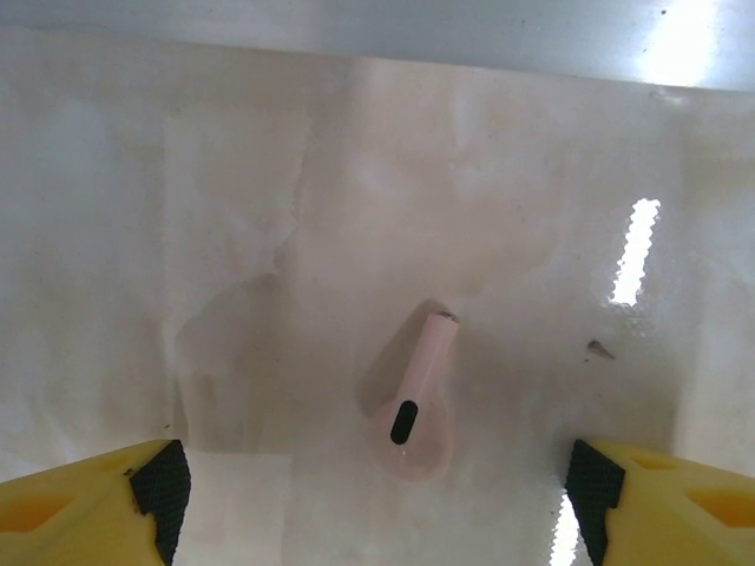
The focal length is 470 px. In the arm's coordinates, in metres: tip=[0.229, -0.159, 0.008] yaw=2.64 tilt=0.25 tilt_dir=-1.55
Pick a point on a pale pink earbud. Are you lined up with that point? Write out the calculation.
Pale pink earbud: at (415, 407)
Going straight down, the gripper lands at: (382, 456)
Error right in the picture ≈ 0.007 m
Error up in the picture ≈ 0.015 m
Picture right, in the arm's axes = (cos(yaw), sin(yaw)) = (cos(2.64), sin(2.64)) = (-0.877, 0.481)
Picture up, in the arm's axes = (-sin(yaw), cos(yaw)) = (-0.481, -0.877)
Move = error right · picture right + error up · picture up = 0.007 · (-0.877, 0.481) + 0.015 · (-0.481, -0.877) = (-0.013, -0.010) m
Target = tip + move = (0.229, -0.159) + (-0.013, -0.010) = (0.216, -0.169) m
Length of the move = √((-0.013)² + (-0.010)²) = 0.016 m
Lined up (within 0.02 m)? 0.016 < 0.02, so yes
